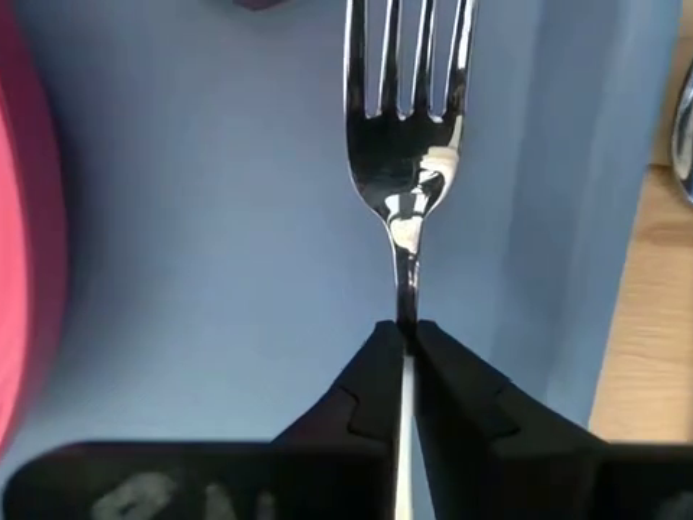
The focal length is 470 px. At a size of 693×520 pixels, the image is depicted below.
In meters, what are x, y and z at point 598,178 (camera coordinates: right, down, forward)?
(0.062, -0.020, 0.112)

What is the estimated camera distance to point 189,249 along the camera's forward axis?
0.15m

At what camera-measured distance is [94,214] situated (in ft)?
0.49

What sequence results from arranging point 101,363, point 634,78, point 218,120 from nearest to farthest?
point 634,78 → point 218,120 → point 101,363

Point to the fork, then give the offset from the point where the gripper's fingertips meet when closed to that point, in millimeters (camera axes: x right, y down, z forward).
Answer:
(406, 130), offset (-3, -46, -11)

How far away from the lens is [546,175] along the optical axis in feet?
0.37

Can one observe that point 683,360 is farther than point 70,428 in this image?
No

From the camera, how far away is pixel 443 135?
9.8 cm

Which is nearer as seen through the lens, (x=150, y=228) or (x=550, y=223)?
(x=550, y=223)

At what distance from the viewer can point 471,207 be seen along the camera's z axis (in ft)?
0.39

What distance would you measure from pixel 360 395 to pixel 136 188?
4.37 inches

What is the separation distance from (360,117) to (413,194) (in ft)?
0.07

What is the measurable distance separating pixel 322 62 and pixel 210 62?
0.107ft

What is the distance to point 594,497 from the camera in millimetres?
37

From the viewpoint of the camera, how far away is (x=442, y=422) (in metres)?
0.08

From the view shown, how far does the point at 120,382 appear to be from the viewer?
168mm

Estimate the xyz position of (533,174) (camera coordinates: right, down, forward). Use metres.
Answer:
(0.046, -0.021, 0.113)

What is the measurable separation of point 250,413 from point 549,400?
9.4 centimetres

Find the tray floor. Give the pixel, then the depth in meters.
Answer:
[192,217], 0.145 meters
